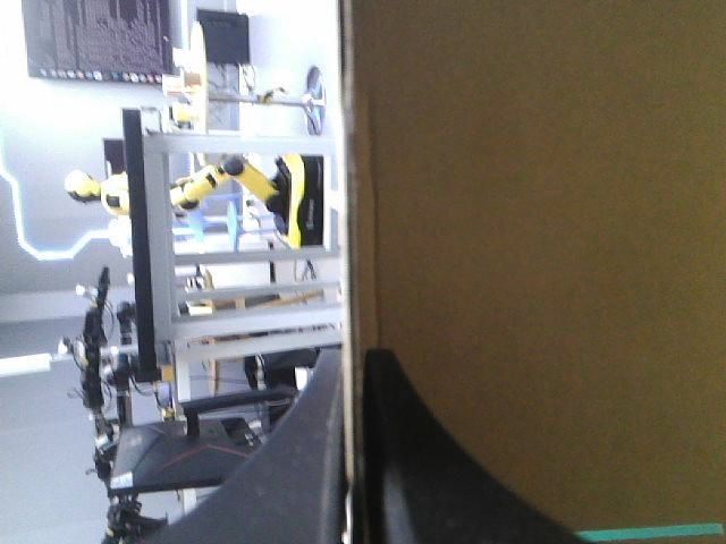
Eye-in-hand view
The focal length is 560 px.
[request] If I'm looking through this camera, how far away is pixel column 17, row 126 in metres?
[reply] Roughly 4.55m from the viewpoint.
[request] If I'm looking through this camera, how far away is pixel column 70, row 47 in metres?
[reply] Roughly 4.59m from the viewpoint.
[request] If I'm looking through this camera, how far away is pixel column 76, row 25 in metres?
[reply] Roughly 4.57m from the viewpoint.
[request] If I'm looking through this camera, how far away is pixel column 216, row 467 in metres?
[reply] Roughly 1.21m from the viewpoint.
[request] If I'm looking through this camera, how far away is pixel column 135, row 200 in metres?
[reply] Roughly 1.51m from the viewpoint.
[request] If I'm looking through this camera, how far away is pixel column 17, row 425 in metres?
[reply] Roughly 3.55m from the viewpoint.
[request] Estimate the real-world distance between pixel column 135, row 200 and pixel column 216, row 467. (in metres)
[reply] Roughly 0.73m in a straight line.
